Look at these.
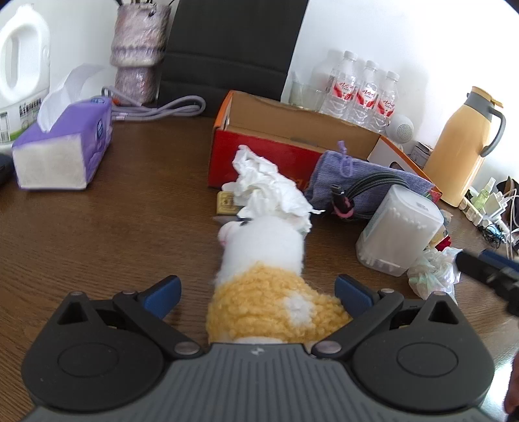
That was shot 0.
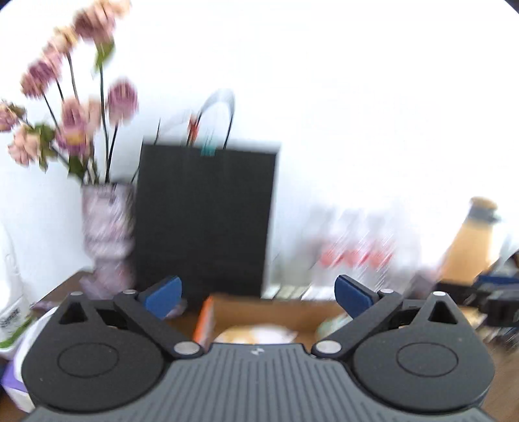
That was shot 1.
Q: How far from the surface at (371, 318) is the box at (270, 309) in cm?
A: 35.7
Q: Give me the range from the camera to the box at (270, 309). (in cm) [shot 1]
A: 40.6
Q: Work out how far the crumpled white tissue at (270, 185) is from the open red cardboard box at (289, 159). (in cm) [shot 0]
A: 6.5
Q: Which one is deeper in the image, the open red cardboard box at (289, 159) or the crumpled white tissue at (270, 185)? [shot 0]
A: open red cardboard box
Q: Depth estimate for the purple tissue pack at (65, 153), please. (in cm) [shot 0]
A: 18.3
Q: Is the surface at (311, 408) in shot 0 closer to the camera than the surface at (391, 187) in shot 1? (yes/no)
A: Yes.
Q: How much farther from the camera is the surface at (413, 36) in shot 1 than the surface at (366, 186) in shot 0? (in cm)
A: 21.7
